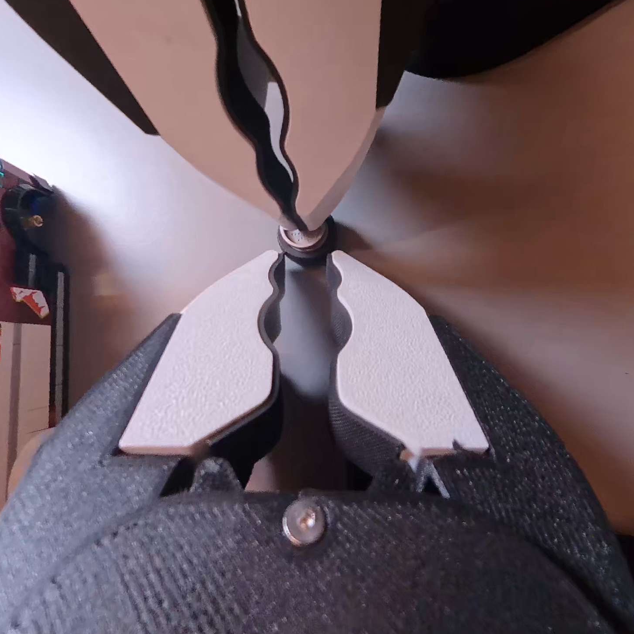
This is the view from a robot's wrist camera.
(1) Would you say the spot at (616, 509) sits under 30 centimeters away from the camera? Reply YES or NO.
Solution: YES
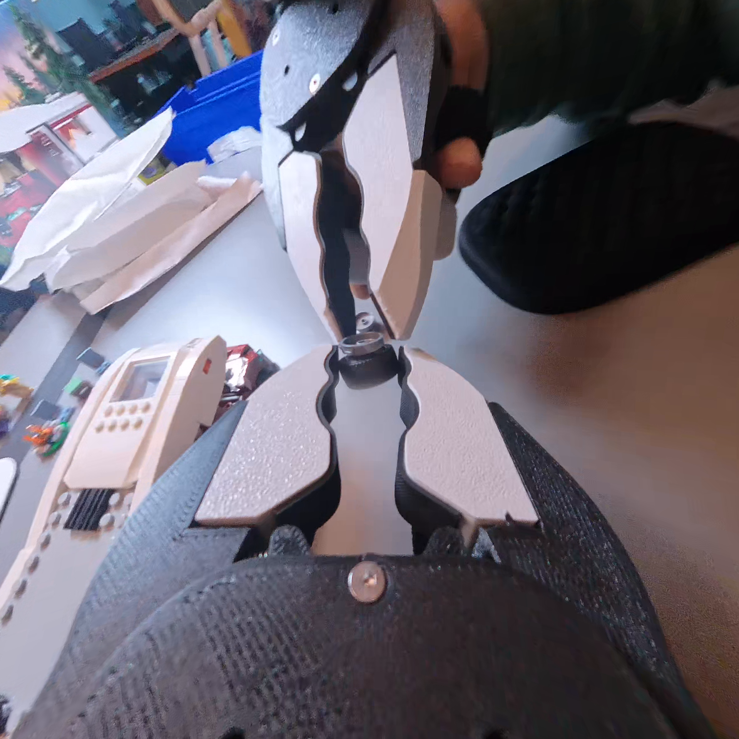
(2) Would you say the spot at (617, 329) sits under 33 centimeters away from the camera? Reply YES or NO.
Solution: YES
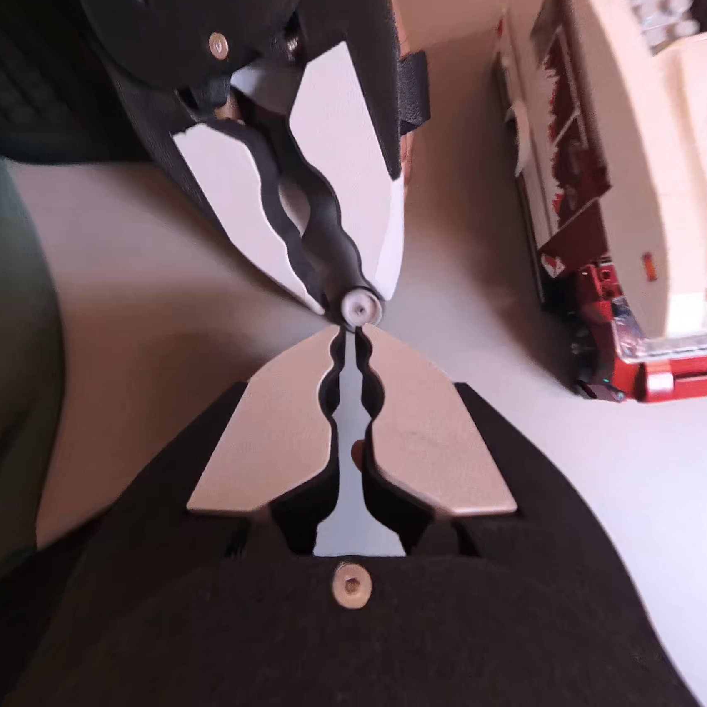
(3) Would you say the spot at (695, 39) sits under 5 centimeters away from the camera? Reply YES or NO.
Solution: NO
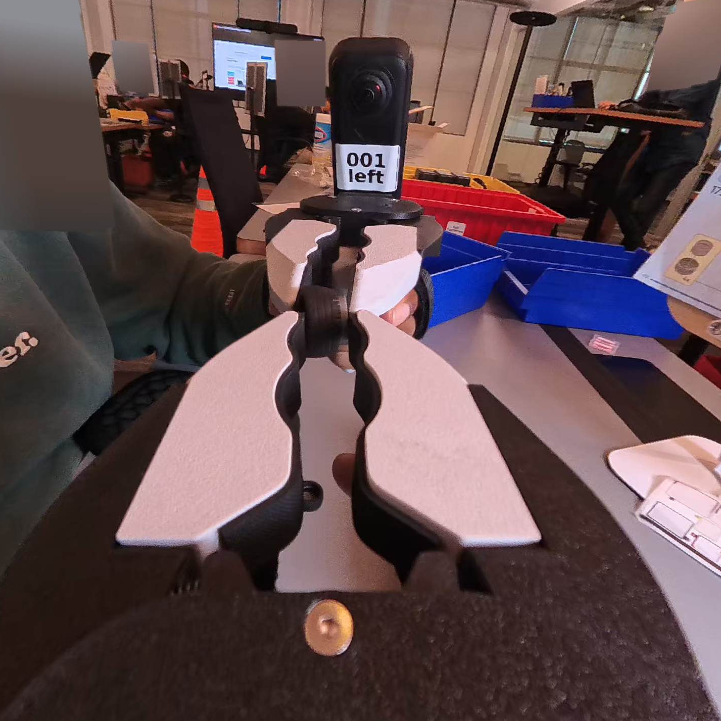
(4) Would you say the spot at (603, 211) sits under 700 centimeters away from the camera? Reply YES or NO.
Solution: YES
